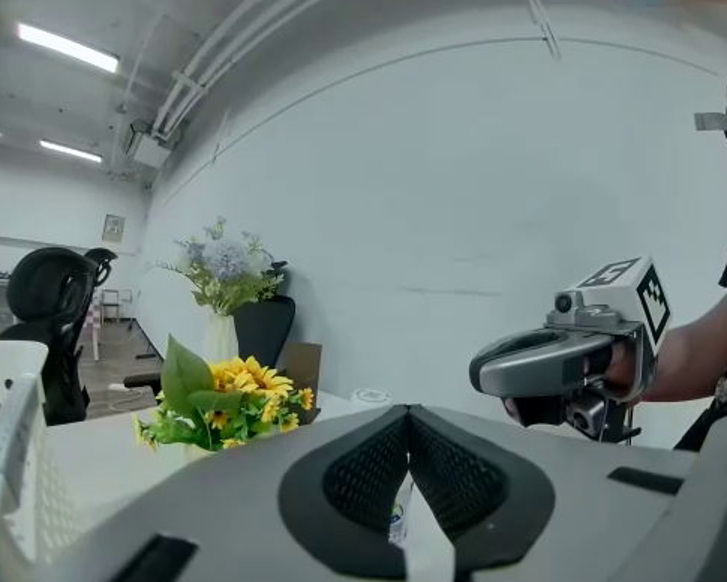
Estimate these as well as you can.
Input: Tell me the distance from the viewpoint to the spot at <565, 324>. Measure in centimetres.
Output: 15.5
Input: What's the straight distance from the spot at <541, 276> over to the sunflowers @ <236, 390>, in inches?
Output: 27.2
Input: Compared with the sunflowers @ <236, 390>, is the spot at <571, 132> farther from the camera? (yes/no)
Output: Yes
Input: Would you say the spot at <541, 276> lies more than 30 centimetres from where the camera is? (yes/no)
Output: Yes
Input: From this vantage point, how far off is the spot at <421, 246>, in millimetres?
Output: 692
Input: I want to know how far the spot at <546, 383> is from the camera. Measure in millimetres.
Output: 110
